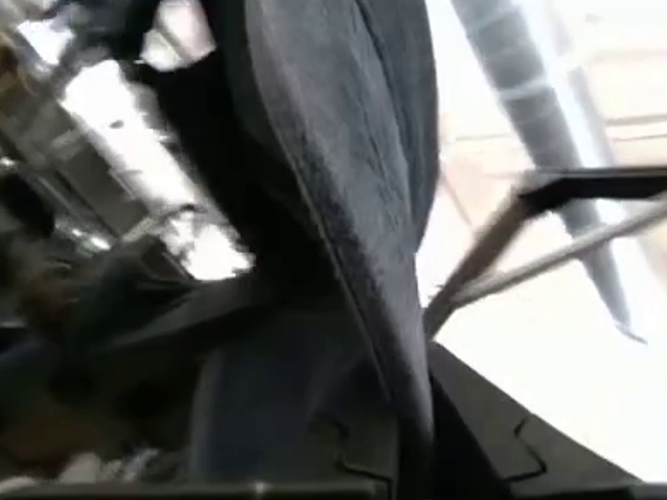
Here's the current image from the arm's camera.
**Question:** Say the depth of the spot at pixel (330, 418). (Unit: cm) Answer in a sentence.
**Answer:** The z-distance from the camera to the spot at pixel (330, 418) is 7.2 cm.

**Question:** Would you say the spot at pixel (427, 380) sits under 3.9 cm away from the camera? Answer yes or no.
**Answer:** No.

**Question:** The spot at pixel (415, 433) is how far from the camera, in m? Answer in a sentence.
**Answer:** The spot at pixel (415, 433) lies at roughly 0.080 m from the camera.

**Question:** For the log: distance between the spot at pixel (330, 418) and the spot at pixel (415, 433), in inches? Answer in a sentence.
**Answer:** The Euclidean distance from the spot at pixel (330, 418) to the spot at pixel (415, 433) measures 0.6 in.

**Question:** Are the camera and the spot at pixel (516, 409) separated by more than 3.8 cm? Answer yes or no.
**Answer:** Yes.

